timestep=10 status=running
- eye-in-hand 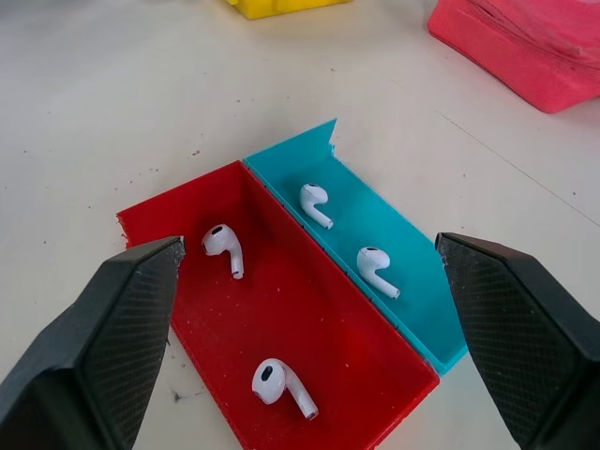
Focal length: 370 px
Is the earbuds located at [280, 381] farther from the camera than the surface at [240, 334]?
no
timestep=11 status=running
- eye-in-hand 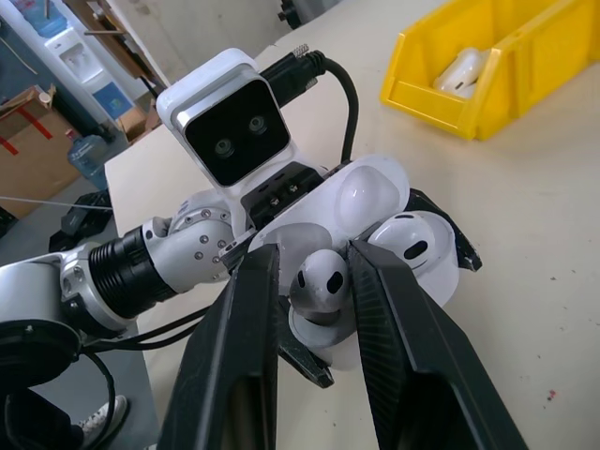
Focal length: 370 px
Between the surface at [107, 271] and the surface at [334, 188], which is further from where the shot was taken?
the surface at [107, 271]
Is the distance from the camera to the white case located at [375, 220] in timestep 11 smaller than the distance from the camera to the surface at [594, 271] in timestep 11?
yes
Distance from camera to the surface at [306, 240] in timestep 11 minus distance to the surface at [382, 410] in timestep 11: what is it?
4.7 centimetres
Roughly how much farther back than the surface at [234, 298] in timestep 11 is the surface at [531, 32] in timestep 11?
19.5 centimetres
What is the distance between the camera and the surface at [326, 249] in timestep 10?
18.4 centimetres
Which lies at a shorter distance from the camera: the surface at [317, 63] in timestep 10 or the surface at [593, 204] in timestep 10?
the surface at [593, 204] in timestep 10
